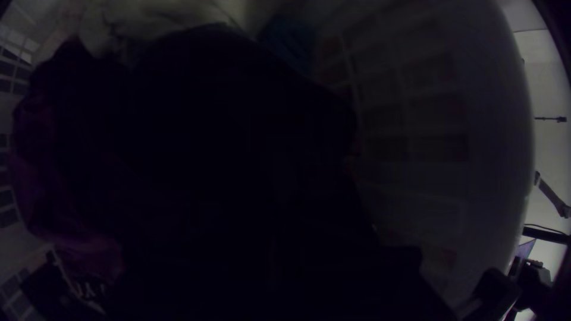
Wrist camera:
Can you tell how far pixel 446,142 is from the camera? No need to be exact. Roughly 8 cm.
